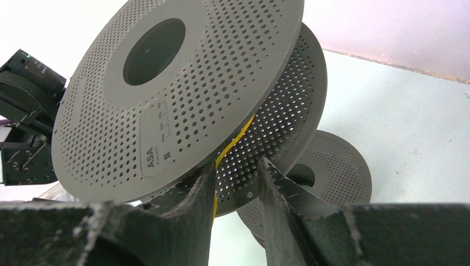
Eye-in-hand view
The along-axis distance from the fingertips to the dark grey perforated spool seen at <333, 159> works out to 11.3cm.
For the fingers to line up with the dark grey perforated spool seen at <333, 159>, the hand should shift 14.4cm right.
